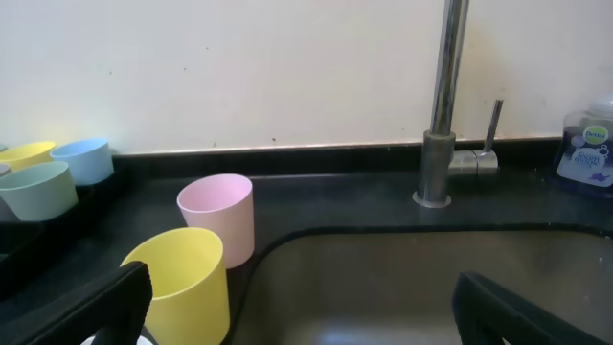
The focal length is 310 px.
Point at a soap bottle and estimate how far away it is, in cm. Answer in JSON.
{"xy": [585, 144], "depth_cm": 38.0}
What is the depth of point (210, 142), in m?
0.497
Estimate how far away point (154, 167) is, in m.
0.509
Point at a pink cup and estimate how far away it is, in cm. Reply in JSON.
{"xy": [217, 216], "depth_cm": 28.3}
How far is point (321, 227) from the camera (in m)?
0.374
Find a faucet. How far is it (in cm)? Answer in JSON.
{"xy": [445, 96], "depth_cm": 34.2}
